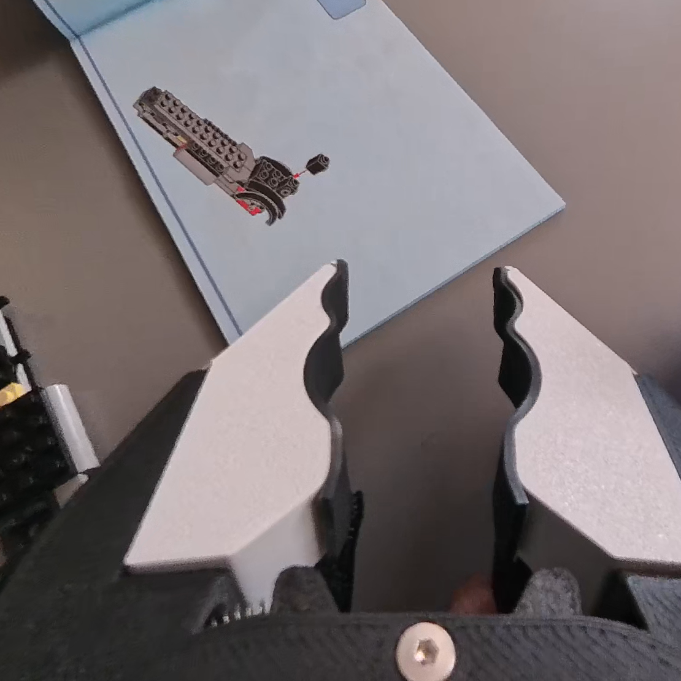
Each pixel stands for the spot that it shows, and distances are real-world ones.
point x=407, y=181–point x=52, y=357 distance: 0.141 meters
camera range to point x=407, y=181: 0.181 meters
proximity winner point x=30, y=148 vs point x=611, y=187: point x=611, y=187
true distance point x=30, y=148 to point x=359, y=67: 0.141 meters
true distance point x=611, y=187 to point x=623, y=234: 0.019 meters
depth reading for point x=52, y=357: 0.195 meters
greater camera distance (point x=359, y=67, point x=359, y=304): point x=359, y=67
lens-to-point x=623, y=234 distance: 0.156 meters
